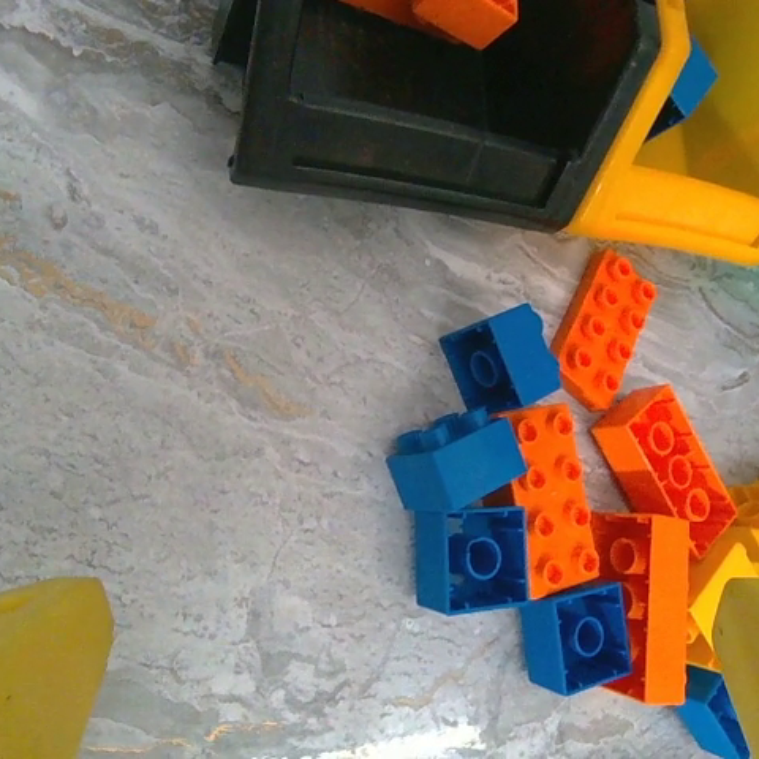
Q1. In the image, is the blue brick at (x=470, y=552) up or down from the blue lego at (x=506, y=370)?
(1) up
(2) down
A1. 2

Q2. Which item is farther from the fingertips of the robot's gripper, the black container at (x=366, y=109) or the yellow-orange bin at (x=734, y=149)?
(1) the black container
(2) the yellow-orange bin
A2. 2

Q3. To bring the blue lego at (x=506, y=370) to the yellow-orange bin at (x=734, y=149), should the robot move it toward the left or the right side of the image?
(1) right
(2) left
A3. 1

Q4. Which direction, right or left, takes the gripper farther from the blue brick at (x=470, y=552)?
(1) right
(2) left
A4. 2

